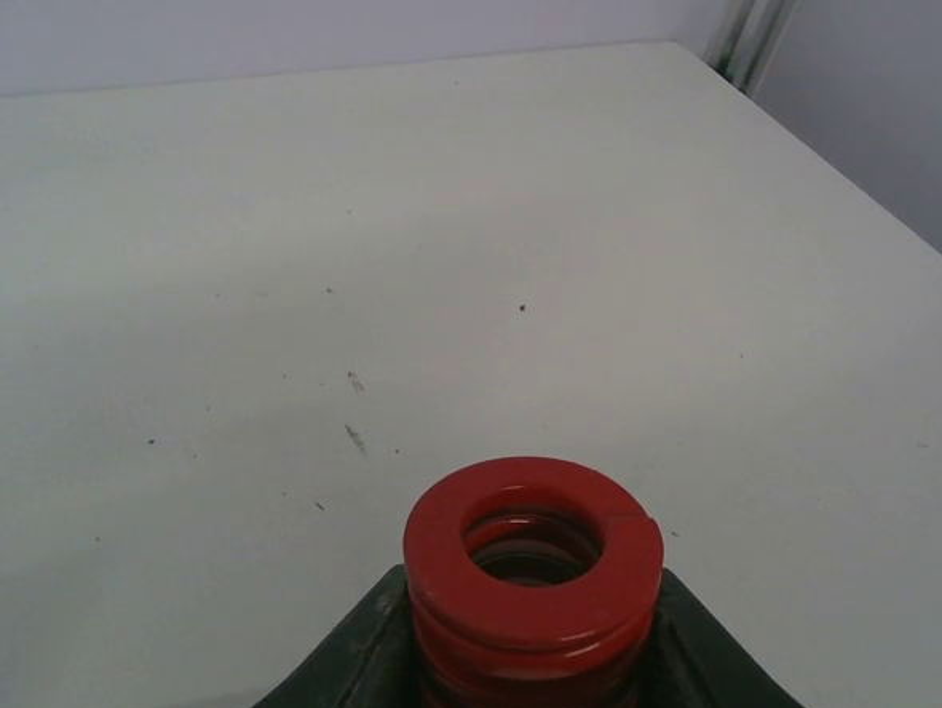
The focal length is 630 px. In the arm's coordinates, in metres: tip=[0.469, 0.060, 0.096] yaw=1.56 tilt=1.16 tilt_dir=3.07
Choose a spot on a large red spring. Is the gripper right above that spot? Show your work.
Large red spring: pixel (534, 560)
Where the gripper would land: (516, 600)
Error right in the picture: about 0.002 m
Error up in the picture: about 0.005 m
Picture right, in the arm's axes = (cos(yaw), sin(yaw)) = (cos(1.56), sin(1.56)) = (0.011, 1.000)
Picture up, in the arm's axes = (-sin(yaw), cos(yaw)) = (-1.000, 0.011)
Move = error right * picture right + error up * picture up = 0.002 * (0.011, 1.000) + 0.005 * (-1.000, 0.011) = (-0.005, 0.002) m
Goal = tip + move = (0.469, 0.060) + (-0.005, 0.002) = (0.464, 0.062) m
Distance to move = sqrt((-0.005)^2 + 0.002^2) = 0.005 m
Lined up (within 0.02 m)? 0.005 < 0.02, so yes
